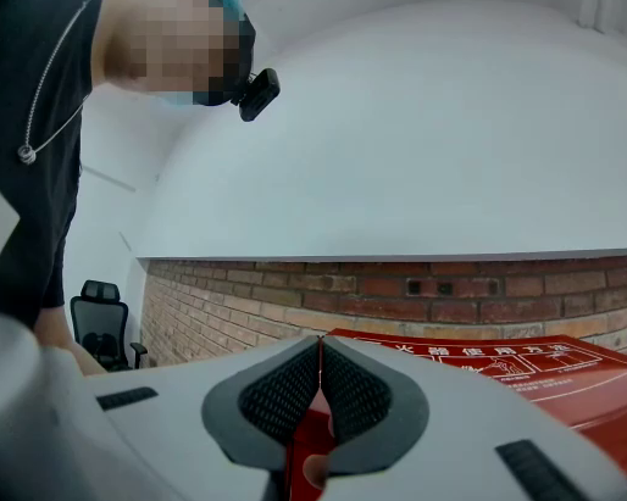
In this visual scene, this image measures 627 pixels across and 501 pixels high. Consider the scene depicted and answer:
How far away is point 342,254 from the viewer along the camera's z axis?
0.387 m

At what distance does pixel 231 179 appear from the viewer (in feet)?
2.275

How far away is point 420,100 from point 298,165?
1.303 ft

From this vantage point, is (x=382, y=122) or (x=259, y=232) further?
(x=259, y=232)

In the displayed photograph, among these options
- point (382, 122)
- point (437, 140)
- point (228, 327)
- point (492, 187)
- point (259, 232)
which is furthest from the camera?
point (228, 327)

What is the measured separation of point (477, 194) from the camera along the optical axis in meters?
0.268

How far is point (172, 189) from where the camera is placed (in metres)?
1.121

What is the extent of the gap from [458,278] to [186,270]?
1.327 meters

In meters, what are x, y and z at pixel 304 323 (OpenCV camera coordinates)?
(-0.029, 0.225, 0.551)

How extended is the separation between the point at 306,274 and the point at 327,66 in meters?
0.898

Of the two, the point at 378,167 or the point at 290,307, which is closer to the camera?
the point at 378,167

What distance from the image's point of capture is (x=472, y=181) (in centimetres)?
27.5

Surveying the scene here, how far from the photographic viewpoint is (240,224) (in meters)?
0.588

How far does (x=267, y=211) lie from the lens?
535 millimetres

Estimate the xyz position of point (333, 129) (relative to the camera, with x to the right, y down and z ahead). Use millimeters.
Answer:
(56, -359, 480)

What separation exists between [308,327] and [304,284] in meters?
0.132

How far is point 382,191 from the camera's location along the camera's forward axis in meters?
0.370

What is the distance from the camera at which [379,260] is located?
14.47 inches

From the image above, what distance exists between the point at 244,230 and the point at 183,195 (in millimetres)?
723

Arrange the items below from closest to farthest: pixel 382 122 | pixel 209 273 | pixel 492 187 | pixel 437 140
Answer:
pixel 492 187 → pixel 437 140 → pixel 382 122 → pixel 209 273

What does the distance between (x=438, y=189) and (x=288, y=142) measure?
1.619 feet

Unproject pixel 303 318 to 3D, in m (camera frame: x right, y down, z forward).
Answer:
(-0.033, 0.211, 0.556)

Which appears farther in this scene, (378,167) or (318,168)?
(318,168)
